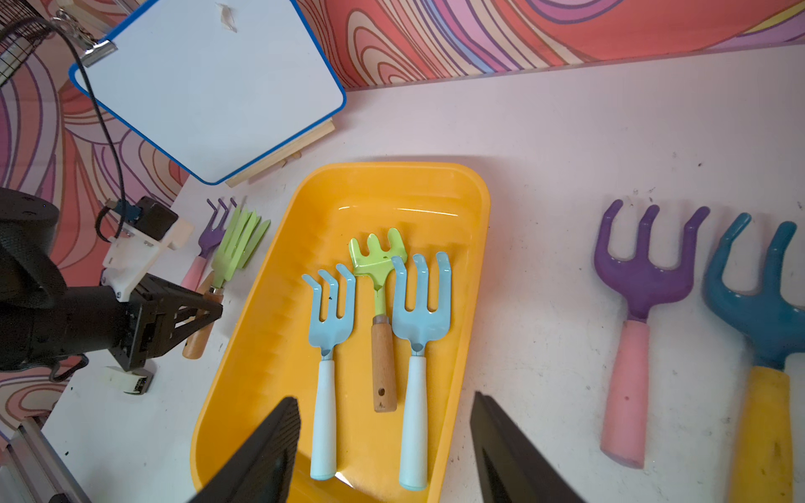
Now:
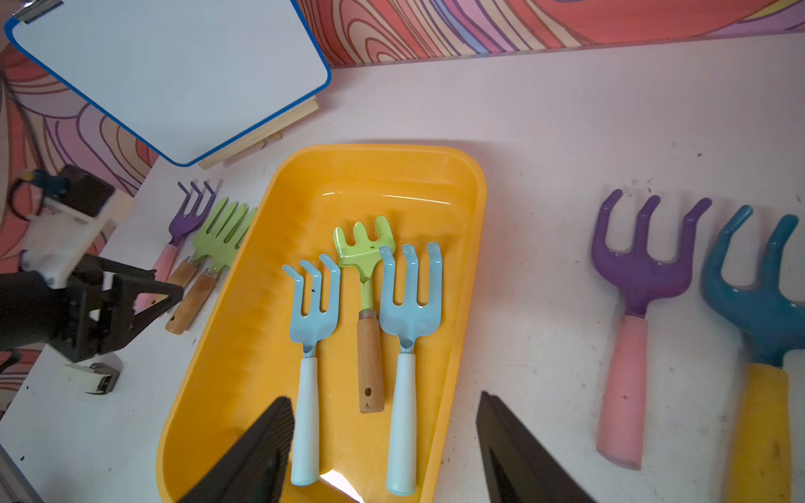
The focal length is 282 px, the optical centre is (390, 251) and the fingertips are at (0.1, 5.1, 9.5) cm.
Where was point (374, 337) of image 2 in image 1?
[387, 341]
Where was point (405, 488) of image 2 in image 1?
[416, 483]
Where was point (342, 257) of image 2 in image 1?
[357, 266]
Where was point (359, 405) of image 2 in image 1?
[374, 404]
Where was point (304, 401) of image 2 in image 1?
[322, 401]
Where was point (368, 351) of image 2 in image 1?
[381, 354]
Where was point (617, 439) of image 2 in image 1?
[619, 439]
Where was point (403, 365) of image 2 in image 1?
[414, 367]
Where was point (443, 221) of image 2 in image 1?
[452, 231]
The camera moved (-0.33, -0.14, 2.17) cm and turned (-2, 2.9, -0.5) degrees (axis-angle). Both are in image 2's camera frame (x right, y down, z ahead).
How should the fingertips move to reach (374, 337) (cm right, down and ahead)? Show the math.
Same point in image 1: (387, 341)
Lens distortion: small
Corrected for the turn = (387, 341) rotated by (2, -2.9, 0.5) degrees = (372, 330)
Shift in y = 330 - 337 = -7 px, too small to triangulate
Depth: about 28.0 cm
Right of the camera: about -1.6 cm
Down from the camera: about 8.0 cm
From the fingertips = (right, down, depth) - fingertips = (-1.6, 8.0, 28.0) - (0.1, 5.1, 9.5) = (-1.7, 2.9, 18.5) cm
Between the fingers? no
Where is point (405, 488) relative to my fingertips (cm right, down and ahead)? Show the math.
Same point in image 1: (416, 483)
Lens distortion: small
Corrected for the turn = (416, 483) rotated by (2, -2.9, 0.5) degrees = (399, 466)
Shift in y = 466 - 488 = -22 px
Pixels from centre = 466 - 251 = 215 px
Depth = (focal length * move down - pixels from centre * move ahead) / shift = (282 * (-0.14) - 215 * 2.17) / (-22) = (-39.48 - 466.55) / (-22) = -506.03 / (-22) = 23.0 cm
Right of the camera: about 1.2 cm
Down from the camera: about 18.1 cm
From the fingertips = (right, down, depth) - fingertips = (1.2, 18.1, 23.0) - (0.1, 5.1, 9.5) = (1.1, 13.0, 13.5) cm
Between the fingers? no
